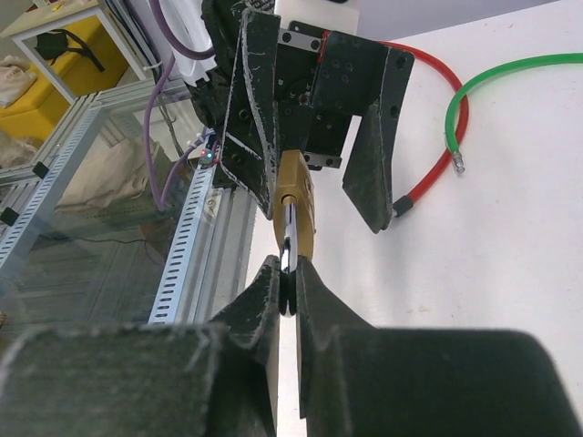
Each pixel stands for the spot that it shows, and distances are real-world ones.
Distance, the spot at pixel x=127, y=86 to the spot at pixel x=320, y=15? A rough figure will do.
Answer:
85 cm
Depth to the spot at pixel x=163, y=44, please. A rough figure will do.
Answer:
78 cm
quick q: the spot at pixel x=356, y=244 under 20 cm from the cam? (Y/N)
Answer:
N
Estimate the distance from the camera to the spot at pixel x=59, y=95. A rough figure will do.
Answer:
233 cm
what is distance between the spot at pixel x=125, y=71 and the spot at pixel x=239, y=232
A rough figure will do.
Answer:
307 cm
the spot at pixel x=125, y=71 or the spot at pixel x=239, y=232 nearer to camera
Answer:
the spot at pixel x=239, y=232
